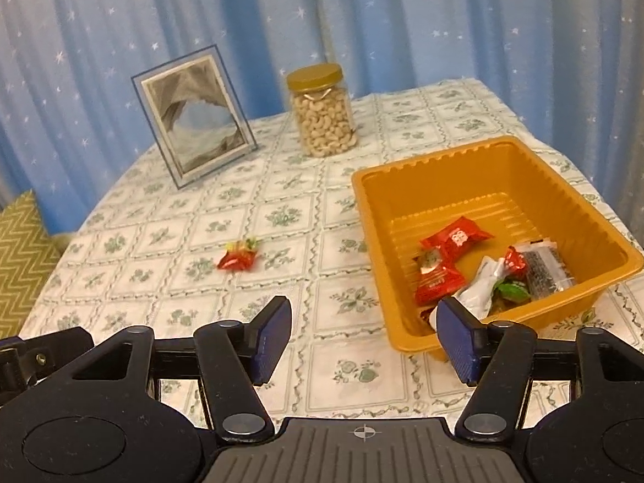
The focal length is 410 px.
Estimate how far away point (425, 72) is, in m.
0.928
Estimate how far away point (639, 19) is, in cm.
87.9
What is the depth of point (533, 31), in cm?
91.4
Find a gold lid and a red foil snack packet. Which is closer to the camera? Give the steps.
Gold lid: at (311, 77), depth ~ 63.8 cm
Red foil snack packet: at (454, 239), depth ~ 41.5 cm
Compare the depths: 41.5 < 63.8
Closer to the camera: red foil snack packet
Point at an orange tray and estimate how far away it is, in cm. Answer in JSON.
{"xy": [495, 182], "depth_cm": 50.0}
